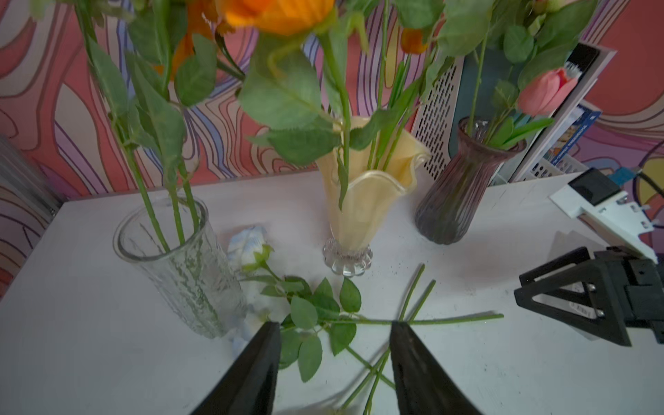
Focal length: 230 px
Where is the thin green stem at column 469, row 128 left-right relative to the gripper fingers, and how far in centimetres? Right 21.6 cm
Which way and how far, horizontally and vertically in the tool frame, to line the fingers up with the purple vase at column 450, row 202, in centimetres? Right 21.5 cm; down 10.1 cm
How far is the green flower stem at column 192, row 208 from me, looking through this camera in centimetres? Roughly 23.2 cm
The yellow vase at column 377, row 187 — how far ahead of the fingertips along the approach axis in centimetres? Roughly 17.0 cm
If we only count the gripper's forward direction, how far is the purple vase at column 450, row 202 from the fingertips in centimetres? Roughly 31.6 cm
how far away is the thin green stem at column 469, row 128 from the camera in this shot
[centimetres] Roughly 36.8 cm
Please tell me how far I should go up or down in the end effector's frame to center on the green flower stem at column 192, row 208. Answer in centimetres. Down 2.0 cm
